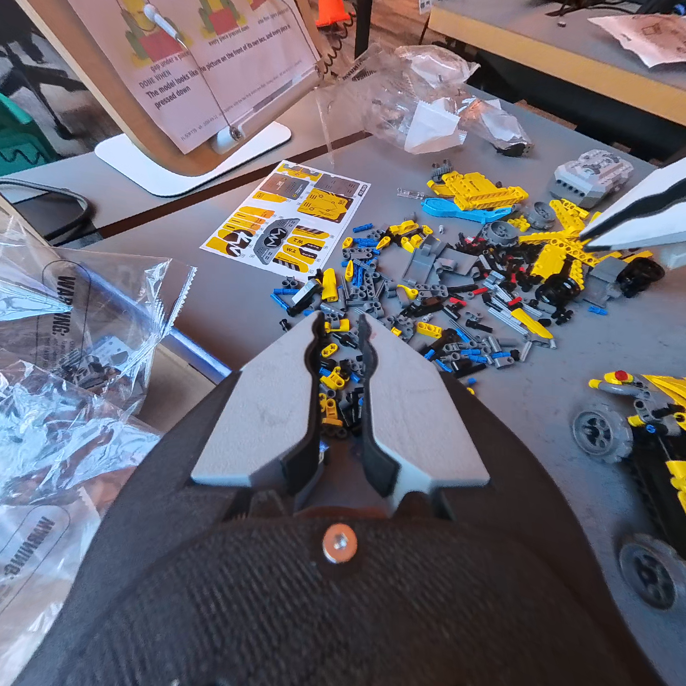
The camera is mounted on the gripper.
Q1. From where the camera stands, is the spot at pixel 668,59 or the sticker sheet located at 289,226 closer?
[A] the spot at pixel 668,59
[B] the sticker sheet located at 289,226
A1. [B]

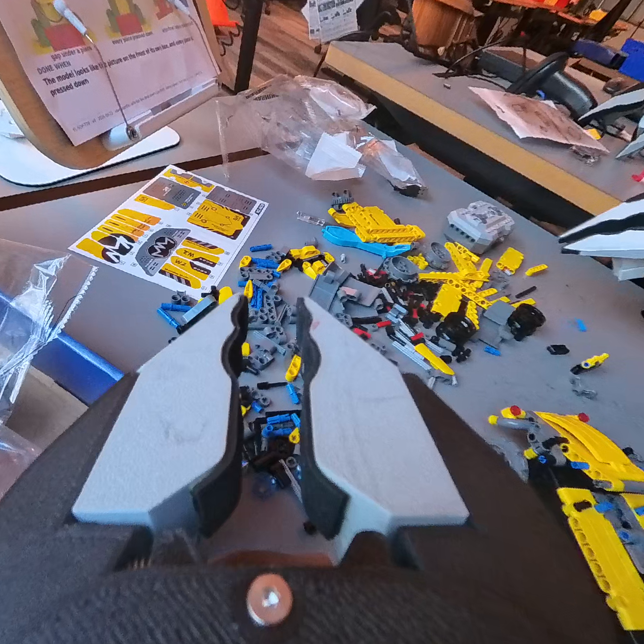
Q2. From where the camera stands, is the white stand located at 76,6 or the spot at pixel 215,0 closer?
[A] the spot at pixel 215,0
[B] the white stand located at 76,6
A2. [B]

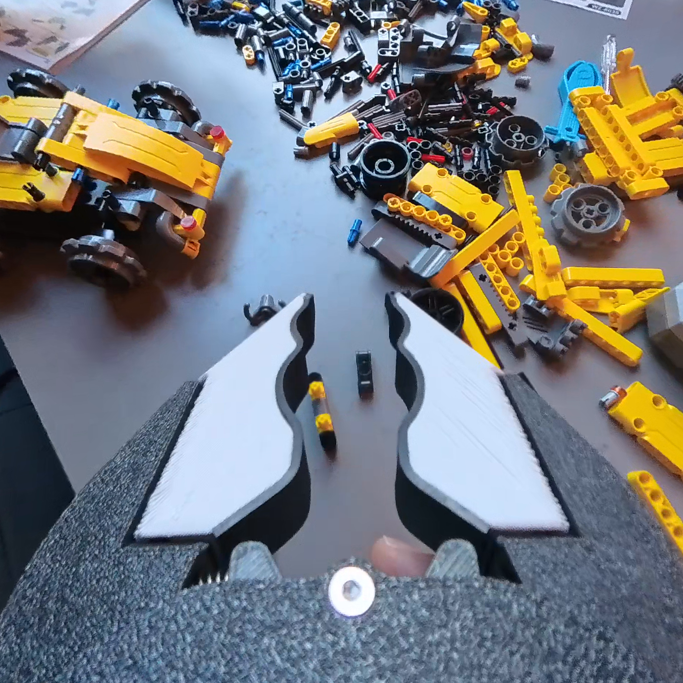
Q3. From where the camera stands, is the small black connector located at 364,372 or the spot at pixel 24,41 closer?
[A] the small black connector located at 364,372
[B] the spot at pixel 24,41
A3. [A]

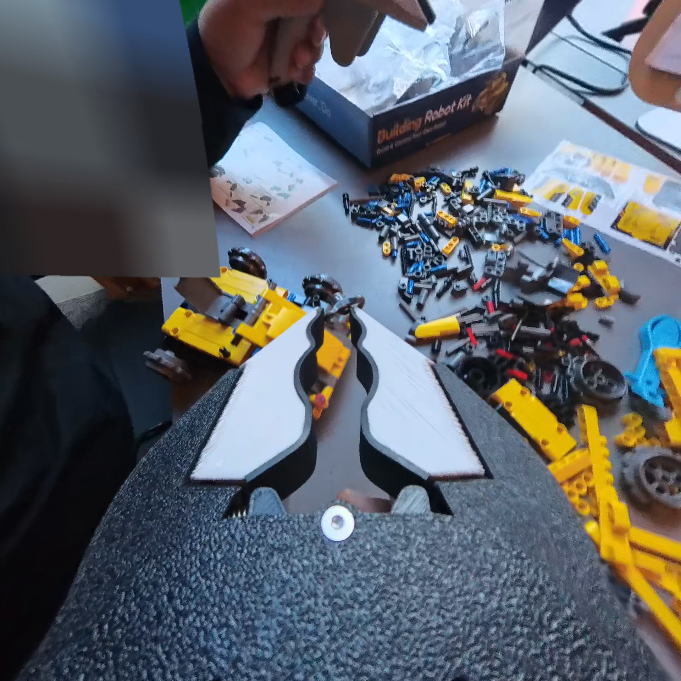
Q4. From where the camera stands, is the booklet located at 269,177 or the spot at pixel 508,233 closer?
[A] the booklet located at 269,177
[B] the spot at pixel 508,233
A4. [B]

